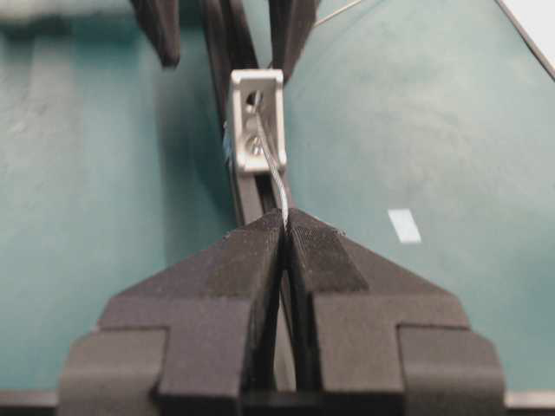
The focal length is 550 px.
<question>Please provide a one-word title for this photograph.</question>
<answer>Robotics</answer>
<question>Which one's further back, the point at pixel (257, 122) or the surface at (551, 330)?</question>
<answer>point at pixel (257, 122)</answer>
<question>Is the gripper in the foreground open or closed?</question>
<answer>The gripper is closed, with its fingertips together.</answer>
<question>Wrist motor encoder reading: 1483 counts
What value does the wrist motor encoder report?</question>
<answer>1483 counts</answer>
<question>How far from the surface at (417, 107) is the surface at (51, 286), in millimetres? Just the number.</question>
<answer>243</answer>
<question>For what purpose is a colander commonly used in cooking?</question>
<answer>A colander is commonly used to drain liquid from foods such as pasta or washed vegetables.</answer>
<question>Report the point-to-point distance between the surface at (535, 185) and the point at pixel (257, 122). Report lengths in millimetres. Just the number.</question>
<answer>152</answer>
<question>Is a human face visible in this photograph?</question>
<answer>No, none is visible.</answer>
